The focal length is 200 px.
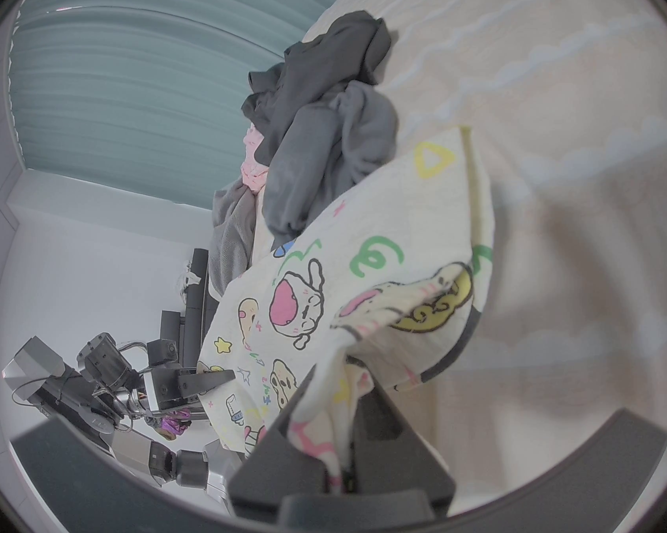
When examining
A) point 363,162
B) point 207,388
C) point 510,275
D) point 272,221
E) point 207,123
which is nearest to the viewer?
point 510,275

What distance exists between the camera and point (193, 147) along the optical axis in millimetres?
1355

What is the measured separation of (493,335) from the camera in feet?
0.262

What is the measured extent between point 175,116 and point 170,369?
180.3cm

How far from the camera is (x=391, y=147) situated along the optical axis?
0.472ft

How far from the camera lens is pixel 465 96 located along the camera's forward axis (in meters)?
0.096

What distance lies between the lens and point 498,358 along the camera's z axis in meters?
0.076

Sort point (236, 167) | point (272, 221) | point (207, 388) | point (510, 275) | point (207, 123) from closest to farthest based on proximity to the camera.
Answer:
point (510, 275), point (272, 221), point (207, 388), point (207, 123), point (236, 167)

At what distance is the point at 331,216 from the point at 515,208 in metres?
0.096

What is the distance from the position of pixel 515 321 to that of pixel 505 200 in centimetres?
5.9

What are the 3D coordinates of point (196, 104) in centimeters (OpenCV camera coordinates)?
(-98.4, -113.5, 102.4)

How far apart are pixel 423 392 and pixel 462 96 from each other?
19.1 centimetres

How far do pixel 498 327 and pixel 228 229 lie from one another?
435 millimetres

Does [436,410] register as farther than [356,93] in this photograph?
No

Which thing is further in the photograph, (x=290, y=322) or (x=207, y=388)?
(x=207, y=388)

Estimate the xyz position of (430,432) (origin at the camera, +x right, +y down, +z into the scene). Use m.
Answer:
(0.055, 0.096, 0.092)

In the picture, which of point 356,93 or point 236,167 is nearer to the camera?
point 356,93

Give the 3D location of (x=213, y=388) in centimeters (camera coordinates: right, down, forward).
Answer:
(-13.8, 14.2, 19.7)

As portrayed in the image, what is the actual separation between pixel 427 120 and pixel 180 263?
7.811 feet

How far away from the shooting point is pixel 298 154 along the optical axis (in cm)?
13.6

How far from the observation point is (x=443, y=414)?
0.090 m

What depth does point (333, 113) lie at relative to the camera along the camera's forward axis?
138 millimetres

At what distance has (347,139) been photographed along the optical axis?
12.6 cm
